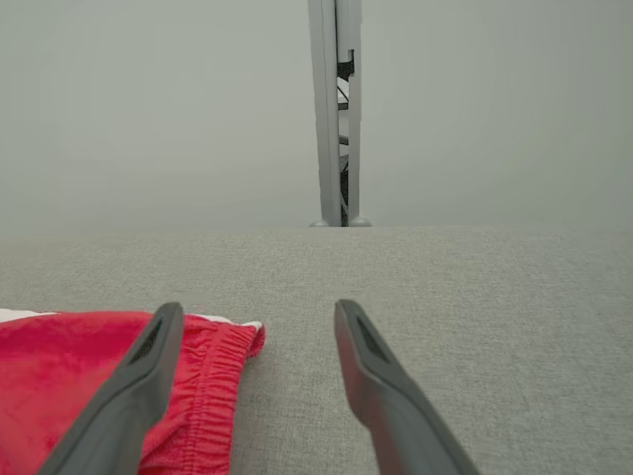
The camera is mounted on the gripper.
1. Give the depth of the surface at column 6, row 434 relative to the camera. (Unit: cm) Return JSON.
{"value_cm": 15.6}
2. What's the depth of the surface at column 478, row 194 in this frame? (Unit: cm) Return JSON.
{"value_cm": 64.9}
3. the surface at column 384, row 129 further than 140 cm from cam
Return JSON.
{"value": false}
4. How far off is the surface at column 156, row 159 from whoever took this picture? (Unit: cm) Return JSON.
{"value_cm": 65.7}
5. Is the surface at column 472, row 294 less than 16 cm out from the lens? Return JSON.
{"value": false}
